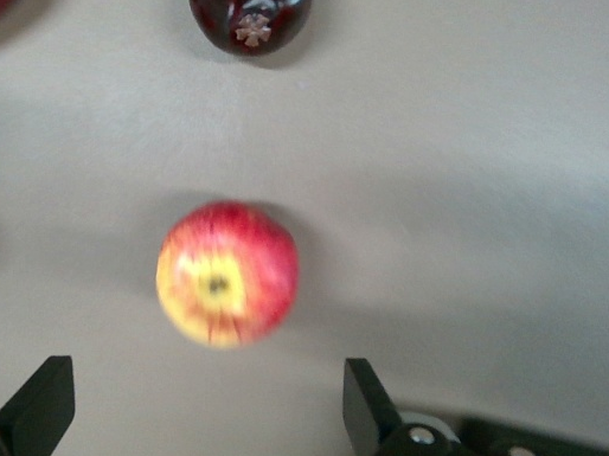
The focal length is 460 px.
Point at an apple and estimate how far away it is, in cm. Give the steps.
Pixel: (229, 262)
Edges: (227, 200), (227, 347)
Size in pixels = 347 - 200 = 147 px
Actual size ≈ 7.2 cm
Depth = focal length × actual size / size in pixels = 460 × 7.2 / 147 = 22.5 cm
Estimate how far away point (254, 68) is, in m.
0.263
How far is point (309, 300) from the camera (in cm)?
27.6
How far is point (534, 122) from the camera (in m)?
0.243
